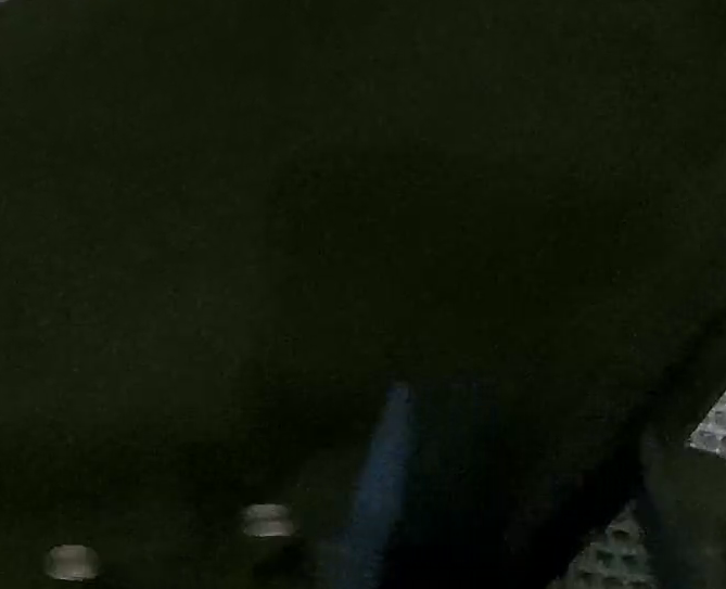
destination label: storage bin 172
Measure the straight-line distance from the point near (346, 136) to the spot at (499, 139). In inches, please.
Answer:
They're about 1.4 inches apart.
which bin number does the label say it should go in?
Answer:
storage bin 172
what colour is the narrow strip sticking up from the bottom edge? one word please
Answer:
blue
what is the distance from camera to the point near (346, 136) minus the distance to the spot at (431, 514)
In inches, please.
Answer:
Around 1.1 inches deeper.
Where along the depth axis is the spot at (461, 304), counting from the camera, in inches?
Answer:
I'd estimate 5.4 inches.
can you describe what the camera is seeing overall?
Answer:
the view is mostly filled by something very dark and blurry, so it's hard to make out. near the bottom there are two small pale shiny spots and a narrow blue strip. a grey, textured surface with dark holes or dimples peeks out at the lower right.
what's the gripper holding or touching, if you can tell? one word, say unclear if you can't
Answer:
unclear
